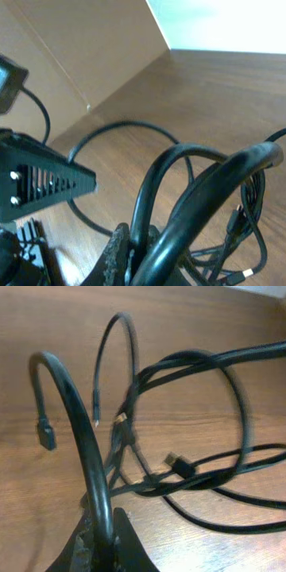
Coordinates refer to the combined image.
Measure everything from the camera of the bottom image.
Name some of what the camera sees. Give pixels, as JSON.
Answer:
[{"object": "small plug", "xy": [46, 435]}]

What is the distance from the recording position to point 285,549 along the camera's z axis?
1.508ft

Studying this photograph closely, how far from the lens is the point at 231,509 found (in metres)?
0.441

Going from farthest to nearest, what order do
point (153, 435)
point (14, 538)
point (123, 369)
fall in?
point (123, 369), point (153, 435), point (14, 538)

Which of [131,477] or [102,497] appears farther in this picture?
[131,477]

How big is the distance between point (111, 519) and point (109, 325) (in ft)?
1.534

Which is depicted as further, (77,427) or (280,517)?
(280,517)

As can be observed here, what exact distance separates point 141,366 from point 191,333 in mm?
189

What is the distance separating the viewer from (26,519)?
0.952 ft

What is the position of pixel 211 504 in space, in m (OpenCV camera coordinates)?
(0.108, 0.121, 0.426)

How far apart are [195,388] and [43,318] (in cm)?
31.2

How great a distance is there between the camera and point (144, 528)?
356 millimetres

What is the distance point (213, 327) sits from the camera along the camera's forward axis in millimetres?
653

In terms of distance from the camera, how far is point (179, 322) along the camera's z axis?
601 millimetres

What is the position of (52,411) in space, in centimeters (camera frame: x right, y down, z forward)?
(-13.1, -2.5, 36.3)

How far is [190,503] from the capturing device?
408mm

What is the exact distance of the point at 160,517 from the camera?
37.5 centimetres

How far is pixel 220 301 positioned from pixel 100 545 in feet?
2.591
